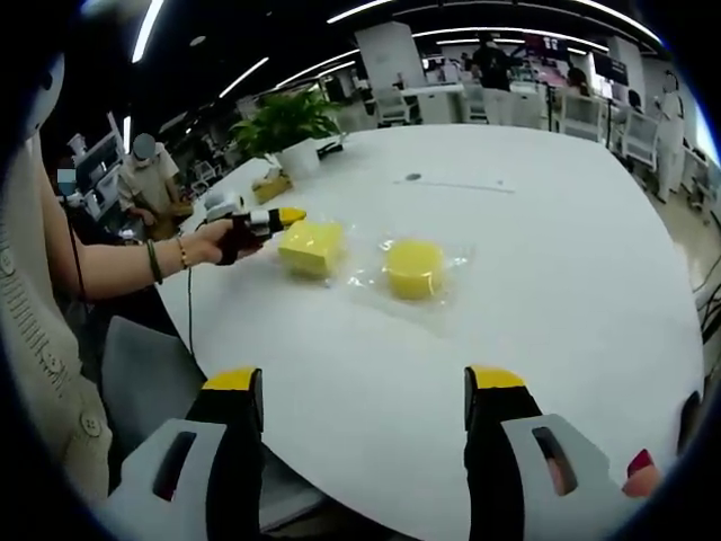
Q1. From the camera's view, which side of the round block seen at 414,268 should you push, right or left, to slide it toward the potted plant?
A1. right

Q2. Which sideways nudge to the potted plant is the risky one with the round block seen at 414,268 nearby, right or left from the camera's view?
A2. right

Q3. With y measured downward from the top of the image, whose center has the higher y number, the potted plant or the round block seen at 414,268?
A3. the round block

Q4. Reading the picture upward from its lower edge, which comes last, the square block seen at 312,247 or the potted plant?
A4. the potted plant

